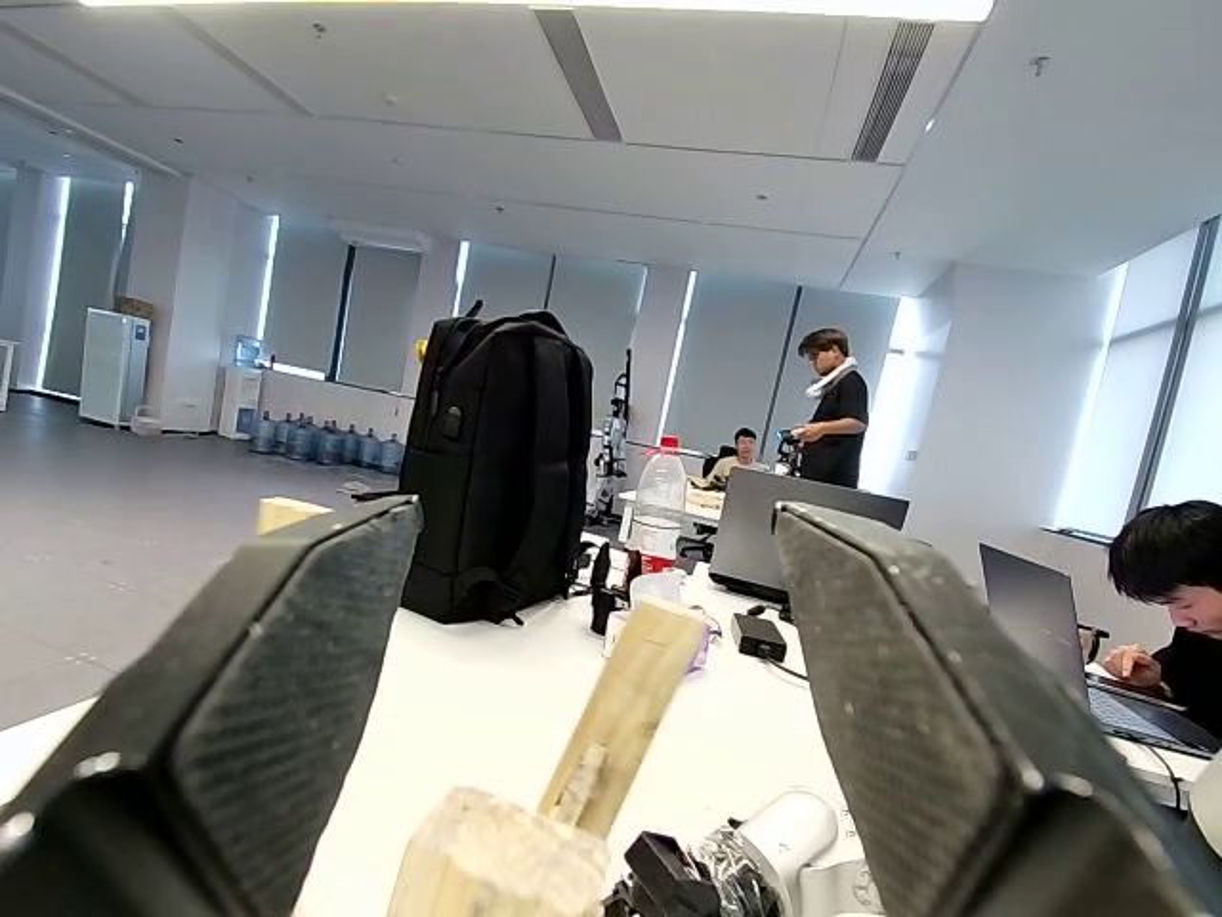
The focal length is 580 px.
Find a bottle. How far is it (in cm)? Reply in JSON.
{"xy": [663, 478], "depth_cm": 93.0}
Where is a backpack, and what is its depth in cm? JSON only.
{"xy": [499, 434], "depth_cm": 75.1}
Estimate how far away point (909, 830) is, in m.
0.06
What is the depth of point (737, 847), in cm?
33.5
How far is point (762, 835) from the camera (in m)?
0.34
